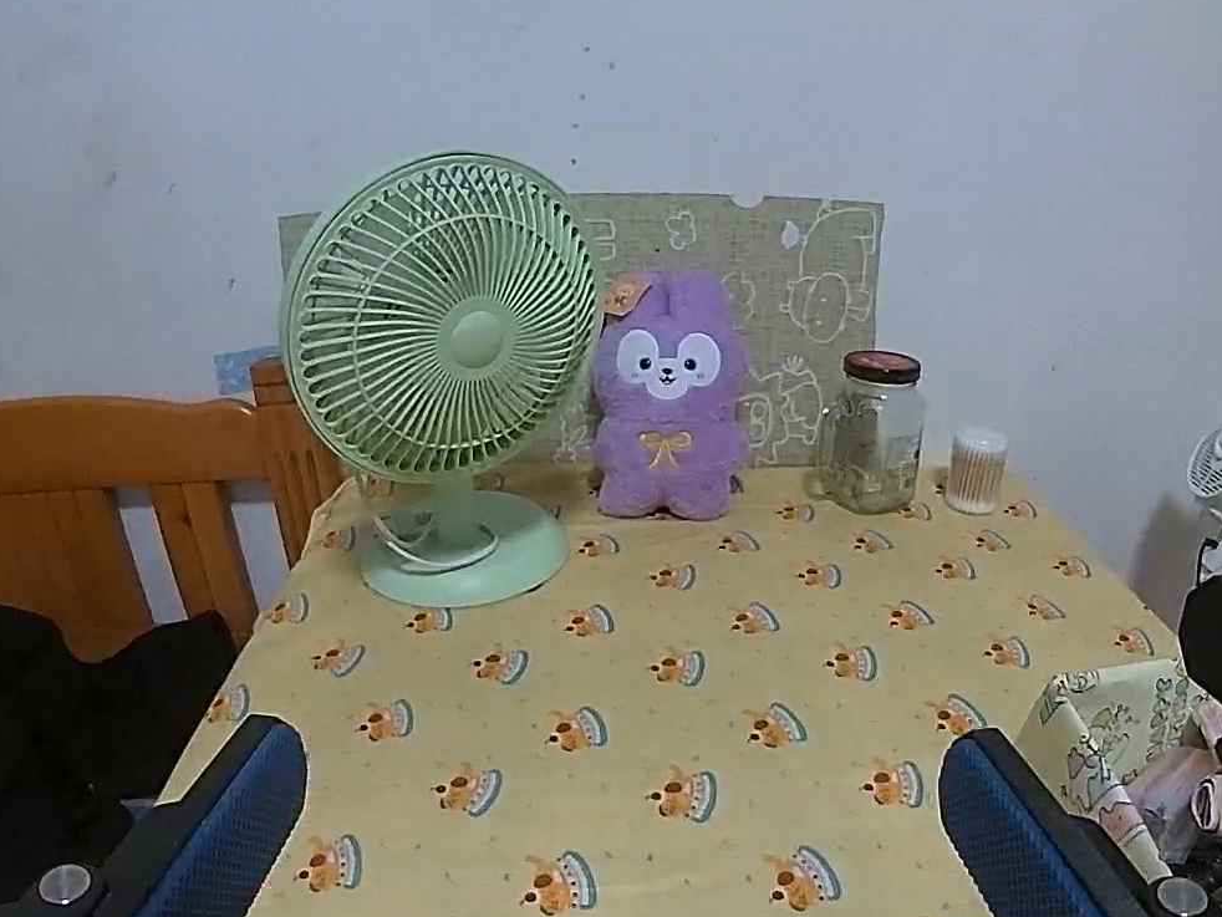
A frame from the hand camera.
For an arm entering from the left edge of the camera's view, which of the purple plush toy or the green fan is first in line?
The green fan
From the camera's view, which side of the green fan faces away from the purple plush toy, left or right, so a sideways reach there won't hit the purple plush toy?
Left
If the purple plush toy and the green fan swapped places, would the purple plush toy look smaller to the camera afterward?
No
